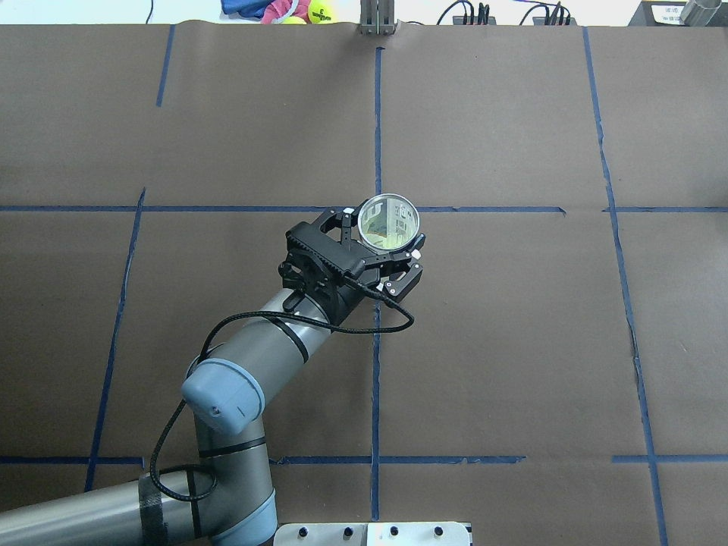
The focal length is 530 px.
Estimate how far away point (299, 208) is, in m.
0.898
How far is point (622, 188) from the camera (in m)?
0.910
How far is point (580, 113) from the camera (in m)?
0.972
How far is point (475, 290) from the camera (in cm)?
84.8
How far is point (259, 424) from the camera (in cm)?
61.4
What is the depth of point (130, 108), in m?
0.968
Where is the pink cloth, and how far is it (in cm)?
(275, 11), 116.1 cm
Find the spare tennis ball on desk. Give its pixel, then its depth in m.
(320, 13), 1.121 m
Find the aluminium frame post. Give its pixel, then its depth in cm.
(377, 17), 99.2 cm
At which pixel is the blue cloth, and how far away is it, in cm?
(248, 10), 117.0 cm
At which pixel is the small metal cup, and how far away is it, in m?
(695, 13), 1.077 m
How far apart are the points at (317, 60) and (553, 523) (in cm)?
88.1
